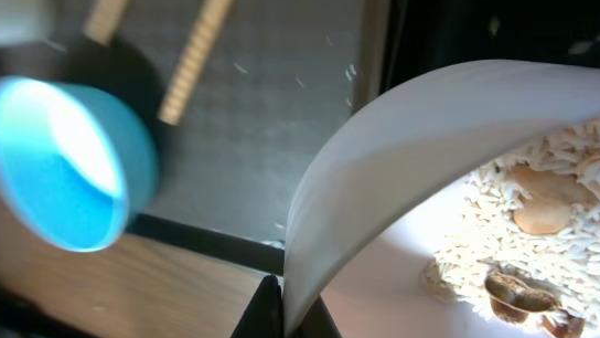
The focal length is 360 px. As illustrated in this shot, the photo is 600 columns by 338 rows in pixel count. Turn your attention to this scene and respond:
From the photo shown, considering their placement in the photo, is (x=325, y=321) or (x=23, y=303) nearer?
(x=325, y=321)

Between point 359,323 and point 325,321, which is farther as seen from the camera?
point 359,323

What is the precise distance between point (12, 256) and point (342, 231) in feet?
1.467

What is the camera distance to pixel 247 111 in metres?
0.217

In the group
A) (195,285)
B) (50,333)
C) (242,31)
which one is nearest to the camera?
(242,31)

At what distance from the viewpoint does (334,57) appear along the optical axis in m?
0.191

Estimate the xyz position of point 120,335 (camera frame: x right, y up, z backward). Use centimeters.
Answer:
(-18.0, -16.7, -34.7)

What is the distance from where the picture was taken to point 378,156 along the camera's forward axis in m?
0.080

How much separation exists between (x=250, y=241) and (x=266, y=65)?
0.118 m

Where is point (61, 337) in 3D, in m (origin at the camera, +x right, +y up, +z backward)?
(-0.260, -0.183, -0.372)

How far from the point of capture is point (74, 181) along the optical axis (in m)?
0.280

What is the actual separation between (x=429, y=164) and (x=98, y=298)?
14.75 inches

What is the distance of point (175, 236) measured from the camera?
26.5cm

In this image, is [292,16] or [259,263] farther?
[259,263]

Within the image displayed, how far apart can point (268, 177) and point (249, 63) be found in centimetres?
7.0

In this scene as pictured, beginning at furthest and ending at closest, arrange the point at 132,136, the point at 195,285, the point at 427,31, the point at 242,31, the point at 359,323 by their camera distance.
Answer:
the point at 195,285 > the point at 132,136 > the point at 242,31 > the point at 427,31 > the point at 359,323

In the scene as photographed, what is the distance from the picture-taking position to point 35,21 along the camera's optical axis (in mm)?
238

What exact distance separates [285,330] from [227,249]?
196 millimetres

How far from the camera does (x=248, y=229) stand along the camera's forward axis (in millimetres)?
246

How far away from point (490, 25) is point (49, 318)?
1.607ft

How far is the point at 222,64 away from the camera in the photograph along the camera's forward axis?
0.213 meters

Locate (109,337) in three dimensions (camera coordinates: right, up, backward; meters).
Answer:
(-0.196, -0.173, -0.354)

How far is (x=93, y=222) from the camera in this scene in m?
0.264
